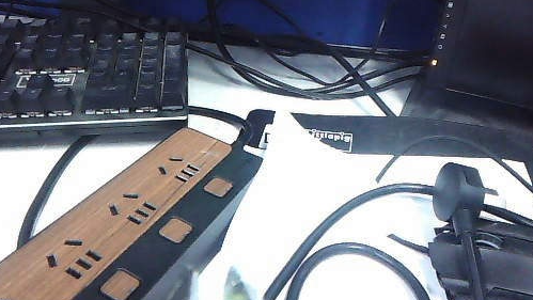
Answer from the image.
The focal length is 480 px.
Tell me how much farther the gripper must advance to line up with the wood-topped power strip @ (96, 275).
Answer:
3in
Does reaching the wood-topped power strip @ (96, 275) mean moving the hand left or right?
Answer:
Left
